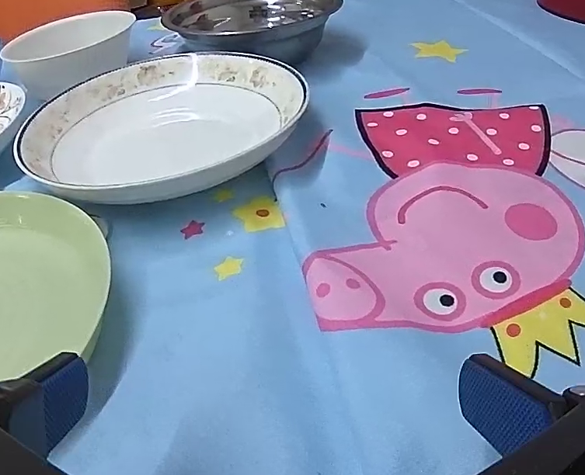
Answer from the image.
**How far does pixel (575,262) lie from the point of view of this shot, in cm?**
23.5 centimeters

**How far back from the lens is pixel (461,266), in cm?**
24.1 centimeters

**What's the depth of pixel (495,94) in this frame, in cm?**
37.0 centimeters

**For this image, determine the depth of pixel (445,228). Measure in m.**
0.262 meters

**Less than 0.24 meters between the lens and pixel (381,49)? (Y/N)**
N

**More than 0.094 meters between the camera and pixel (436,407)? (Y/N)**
Y

